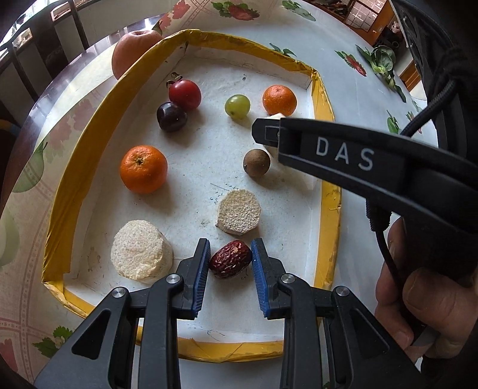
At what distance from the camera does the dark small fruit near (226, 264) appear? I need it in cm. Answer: 11 cm
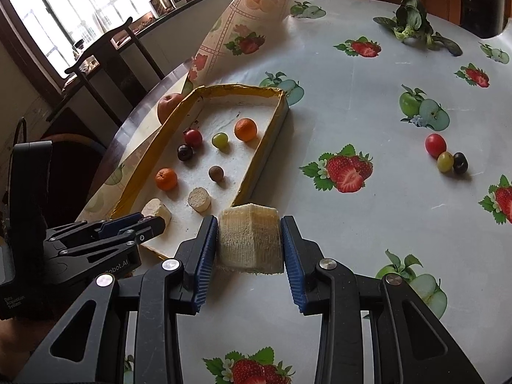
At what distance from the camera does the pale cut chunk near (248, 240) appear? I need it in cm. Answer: 10 cm
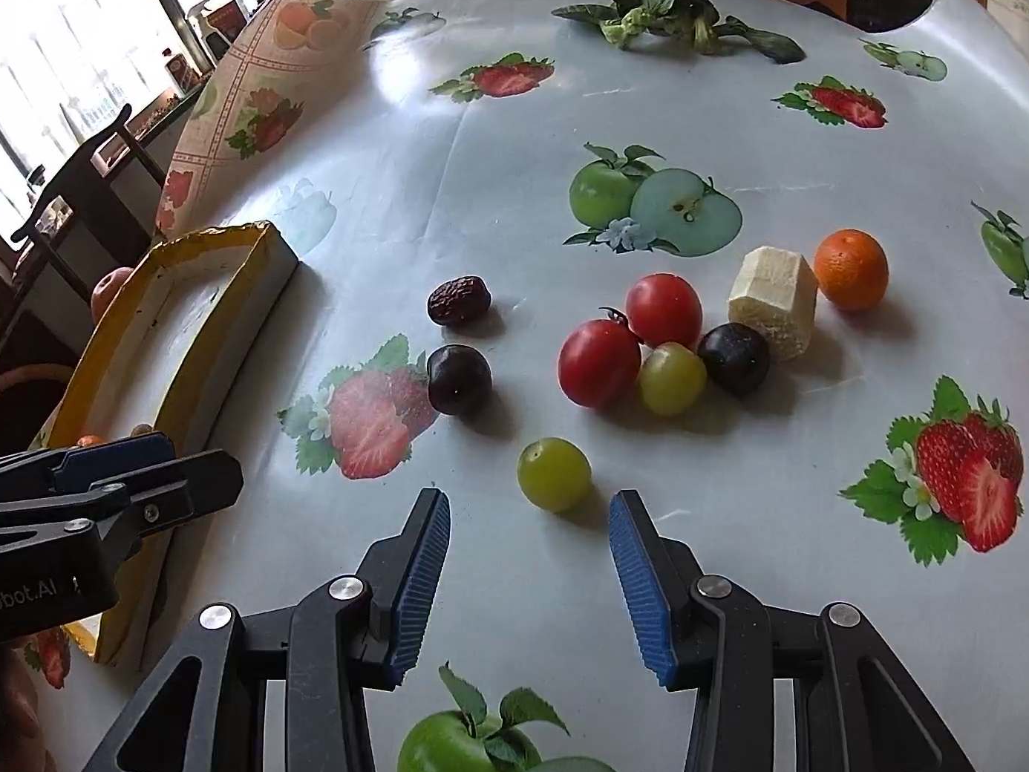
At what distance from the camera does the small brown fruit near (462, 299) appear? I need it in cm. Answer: 20 cm
